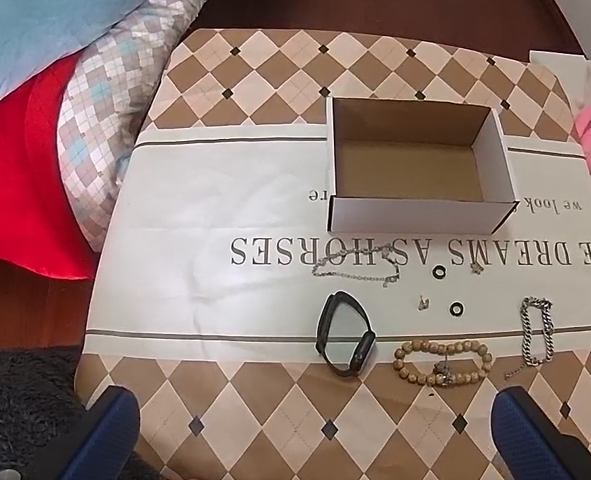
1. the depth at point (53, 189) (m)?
0.50 metres.
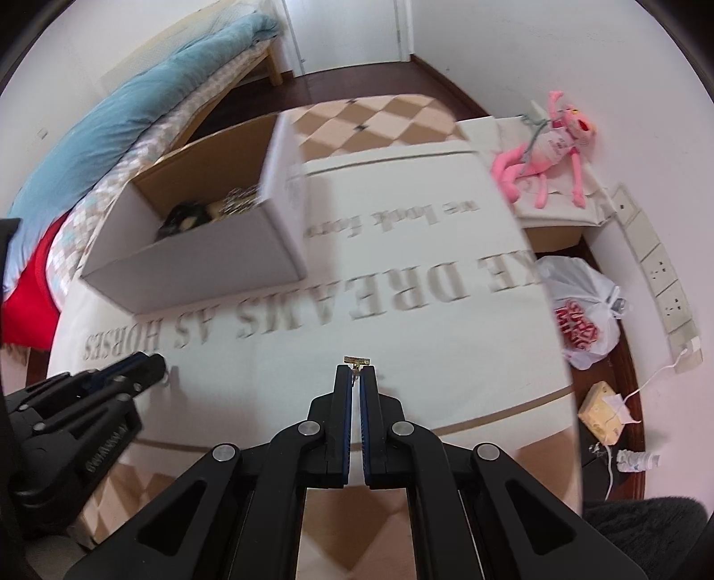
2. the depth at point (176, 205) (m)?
0.23 metres.
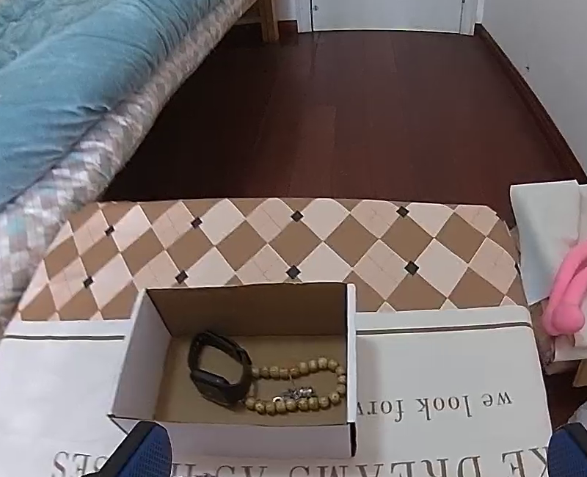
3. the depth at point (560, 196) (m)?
0.83 metres.
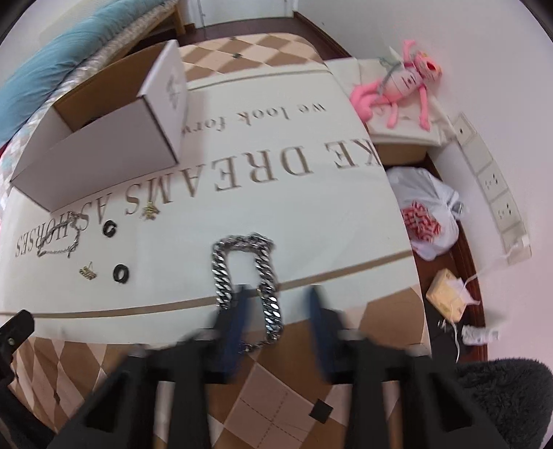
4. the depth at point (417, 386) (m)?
0.05 metres.
